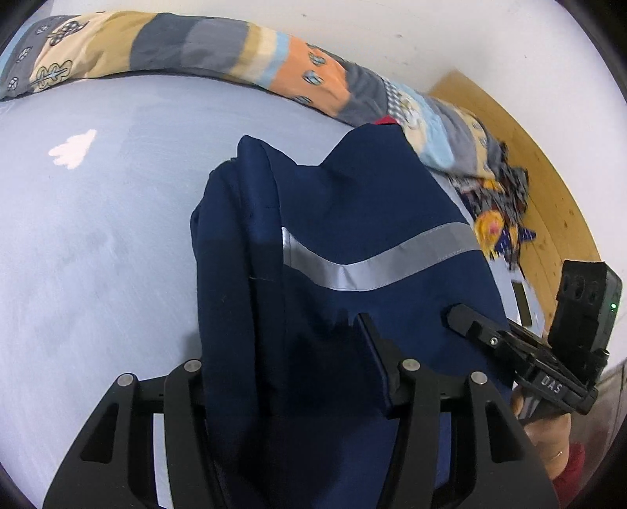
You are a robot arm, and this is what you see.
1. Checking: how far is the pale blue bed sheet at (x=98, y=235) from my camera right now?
6.2 in
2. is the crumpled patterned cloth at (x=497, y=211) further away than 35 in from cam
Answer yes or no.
No
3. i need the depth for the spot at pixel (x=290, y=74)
15.0 in
